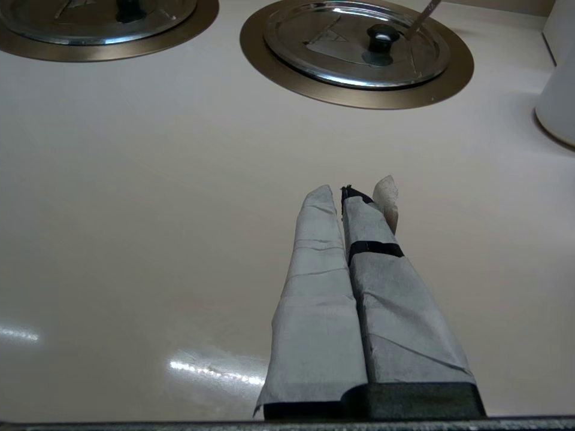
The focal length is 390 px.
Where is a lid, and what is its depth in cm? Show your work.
Location: (338, 39)
Opposite edges: (264, 34), (449, 54)
Apparent size = √((449 - 264)² + (54 - 34)²) = 186 px
Actual size ≈ 23.1 cm
Distance from the camera = focal length × actual size / apparent size = 390 × 23.1 / 186 = 48.4 cm
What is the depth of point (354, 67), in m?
0.439
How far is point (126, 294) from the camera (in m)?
0.248
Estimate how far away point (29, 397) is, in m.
0.207
